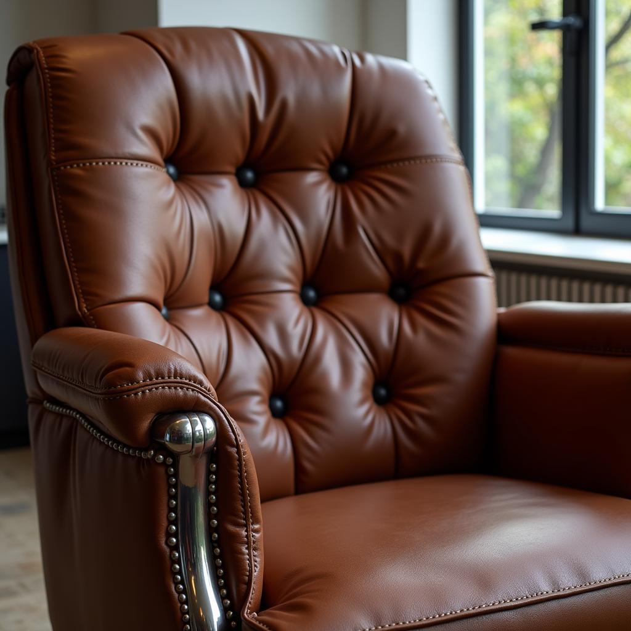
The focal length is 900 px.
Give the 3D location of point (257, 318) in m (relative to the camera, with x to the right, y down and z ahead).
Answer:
(-0.09, 0.00, 1.33)

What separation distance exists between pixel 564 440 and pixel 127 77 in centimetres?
79

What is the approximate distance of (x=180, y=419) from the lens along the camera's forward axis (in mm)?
882

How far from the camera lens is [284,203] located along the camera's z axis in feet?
4.61

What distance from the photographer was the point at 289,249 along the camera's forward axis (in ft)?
4.57

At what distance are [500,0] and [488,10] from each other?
0.05 meters

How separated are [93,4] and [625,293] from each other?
213 cm

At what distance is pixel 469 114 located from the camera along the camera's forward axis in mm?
2807

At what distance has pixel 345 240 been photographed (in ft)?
4.67

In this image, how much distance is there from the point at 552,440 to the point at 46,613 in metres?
1.04

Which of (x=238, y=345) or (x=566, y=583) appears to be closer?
(x=566, y=583)

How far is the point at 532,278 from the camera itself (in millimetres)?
2229

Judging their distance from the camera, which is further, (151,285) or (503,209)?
(503,209)

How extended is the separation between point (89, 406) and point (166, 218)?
1.29 ft

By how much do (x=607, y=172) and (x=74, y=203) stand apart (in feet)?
5.61

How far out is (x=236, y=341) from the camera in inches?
51.3

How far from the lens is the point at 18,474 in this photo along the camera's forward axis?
256cm

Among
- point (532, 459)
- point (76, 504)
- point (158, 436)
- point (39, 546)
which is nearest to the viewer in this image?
point (158, 436)

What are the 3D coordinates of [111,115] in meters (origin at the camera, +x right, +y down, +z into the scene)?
(-0.28, -0.28, 1.25)

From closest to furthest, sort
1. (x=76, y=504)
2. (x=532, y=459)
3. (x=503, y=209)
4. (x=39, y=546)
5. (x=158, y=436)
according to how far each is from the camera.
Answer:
(x=158, y=436) < (x=76, y=504) < (x=532, y=459) < (x=39, y=546) < (x=503, y=209)

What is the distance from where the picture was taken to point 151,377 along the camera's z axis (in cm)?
89

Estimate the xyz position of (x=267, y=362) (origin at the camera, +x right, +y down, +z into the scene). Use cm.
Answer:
(-7, 7, 131)

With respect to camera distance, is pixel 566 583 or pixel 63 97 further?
pixel 63 97
